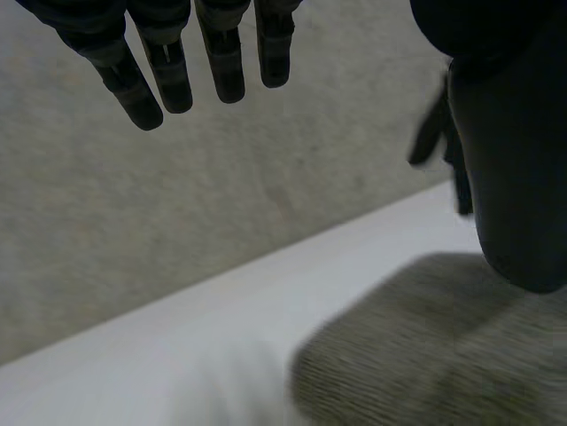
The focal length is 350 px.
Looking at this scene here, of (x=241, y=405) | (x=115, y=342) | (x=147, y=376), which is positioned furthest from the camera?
(x=115, y=342)

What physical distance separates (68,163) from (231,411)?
18.78 inches

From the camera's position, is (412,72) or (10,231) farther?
(412,72)

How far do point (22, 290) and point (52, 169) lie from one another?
19.7cm

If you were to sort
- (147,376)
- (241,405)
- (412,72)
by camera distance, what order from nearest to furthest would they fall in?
(241,405)
(147,376)
(412,72)

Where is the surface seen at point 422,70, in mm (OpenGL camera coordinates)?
(307, 324, -771)

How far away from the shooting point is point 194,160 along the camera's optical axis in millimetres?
620

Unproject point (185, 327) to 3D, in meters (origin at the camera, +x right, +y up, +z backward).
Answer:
(-0.133, -0.150, -0.468)

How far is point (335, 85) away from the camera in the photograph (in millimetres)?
702

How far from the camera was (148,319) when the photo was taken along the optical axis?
1.768 feet

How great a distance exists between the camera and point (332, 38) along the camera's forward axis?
69.3 cm

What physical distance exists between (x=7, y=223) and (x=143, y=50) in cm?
34.9

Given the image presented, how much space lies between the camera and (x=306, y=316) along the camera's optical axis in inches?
15.42

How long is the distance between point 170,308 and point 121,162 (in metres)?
0.26

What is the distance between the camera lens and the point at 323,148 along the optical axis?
70.4cm

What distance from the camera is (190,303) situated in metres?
0.55

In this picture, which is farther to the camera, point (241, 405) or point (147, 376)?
point (147, 376)

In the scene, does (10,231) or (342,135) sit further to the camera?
(342,135)

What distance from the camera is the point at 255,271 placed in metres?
0.61

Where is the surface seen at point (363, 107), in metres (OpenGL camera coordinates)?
(0.166, 0.227, -0.728)

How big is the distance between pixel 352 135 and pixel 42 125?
0.55 metres

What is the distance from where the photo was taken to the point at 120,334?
1.684 feet

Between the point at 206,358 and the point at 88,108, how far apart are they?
44.4cm
